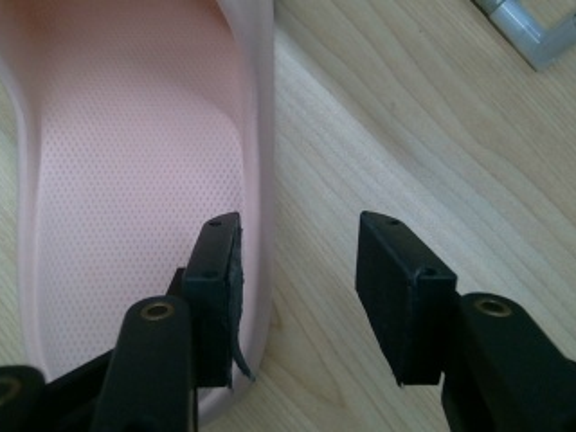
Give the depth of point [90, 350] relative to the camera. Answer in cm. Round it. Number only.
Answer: 12
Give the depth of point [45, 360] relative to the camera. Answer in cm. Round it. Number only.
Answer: 12
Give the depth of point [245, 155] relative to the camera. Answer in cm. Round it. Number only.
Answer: 14
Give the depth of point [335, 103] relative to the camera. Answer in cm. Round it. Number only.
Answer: 18
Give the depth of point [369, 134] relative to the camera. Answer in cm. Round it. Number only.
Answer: 18
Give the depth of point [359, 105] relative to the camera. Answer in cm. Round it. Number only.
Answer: 18
